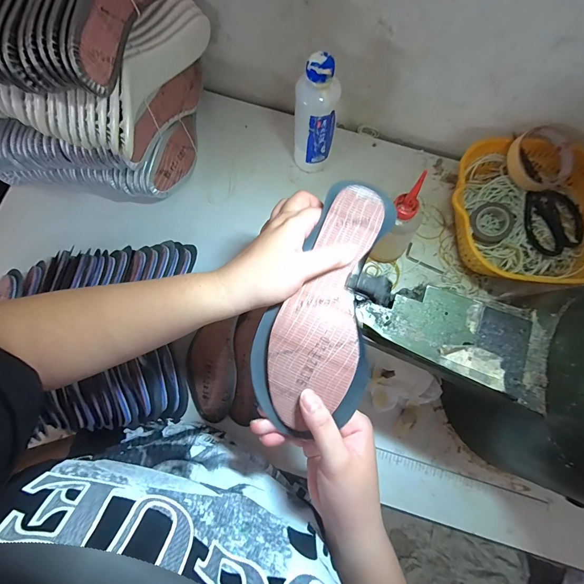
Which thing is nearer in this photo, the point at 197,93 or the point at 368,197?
the point at 368,197

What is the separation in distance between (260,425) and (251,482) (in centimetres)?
9.2

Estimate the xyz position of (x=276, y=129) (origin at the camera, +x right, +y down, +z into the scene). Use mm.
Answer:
(-26, -268, 550)

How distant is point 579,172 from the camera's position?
467 mm

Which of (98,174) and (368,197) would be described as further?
(98,174)

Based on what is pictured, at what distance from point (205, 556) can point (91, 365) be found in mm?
176

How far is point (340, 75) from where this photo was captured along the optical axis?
1.517ft

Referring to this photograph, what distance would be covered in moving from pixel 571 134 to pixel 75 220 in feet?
2.319

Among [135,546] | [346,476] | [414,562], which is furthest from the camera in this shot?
[414,562]

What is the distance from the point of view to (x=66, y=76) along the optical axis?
0.924 ft

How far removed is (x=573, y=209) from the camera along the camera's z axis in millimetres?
467

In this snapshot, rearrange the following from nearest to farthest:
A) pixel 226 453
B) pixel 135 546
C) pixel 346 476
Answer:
pixel 135 546 < pixel 346 476 < pixel 226 453

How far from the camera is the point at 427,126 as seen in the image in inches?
19.81

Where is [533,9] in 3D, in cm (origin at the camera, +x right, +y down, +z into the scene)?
(24.6, -28.8, 34.0)

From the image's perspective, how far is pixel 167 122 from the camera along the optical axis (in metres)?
0.449

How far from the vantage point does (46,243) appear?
0.499 meters

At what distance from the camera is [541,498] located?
1.418 feet

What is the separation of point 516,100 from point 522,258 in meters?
0.202

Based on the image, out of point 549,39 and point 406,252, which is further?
point 406,252

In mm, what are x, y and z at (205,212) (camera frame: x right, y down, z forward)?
(-135, -125, 521)

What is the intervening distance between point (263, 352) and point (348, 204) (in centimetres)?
16.1

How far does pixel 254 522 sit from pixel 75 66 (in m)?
0.393

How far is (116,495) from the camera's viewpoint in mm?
205
